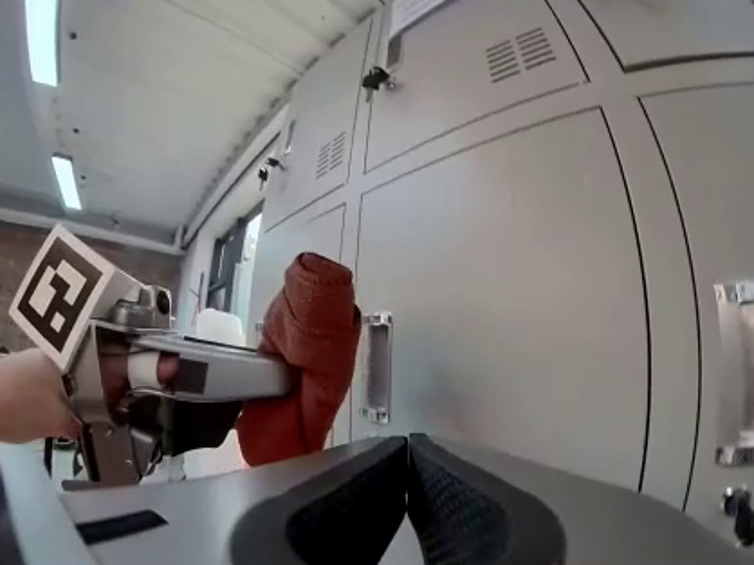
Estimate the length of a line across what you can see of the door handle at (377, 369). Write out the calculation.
Real size: about 10.9 cm
Endpoints: (377, 313), (377, 423)
Size in the image = 423 - 313 = 110 px
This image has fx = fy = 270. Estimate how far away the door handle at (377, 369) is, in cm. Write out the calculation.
Depth = focal length * real size / size in the image = 270 * 10.9 / 110 = 26.8 cm
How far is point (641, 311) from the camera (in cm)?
13.7
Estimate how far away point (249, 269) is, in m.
2.485
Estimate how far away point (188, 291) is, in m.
2.992
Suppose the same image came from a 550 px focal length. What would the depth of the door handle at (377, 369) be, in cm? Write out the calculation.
Depth = focal length * real size / size in the image = 550 * 10.9 / 110 = 54.5 cm
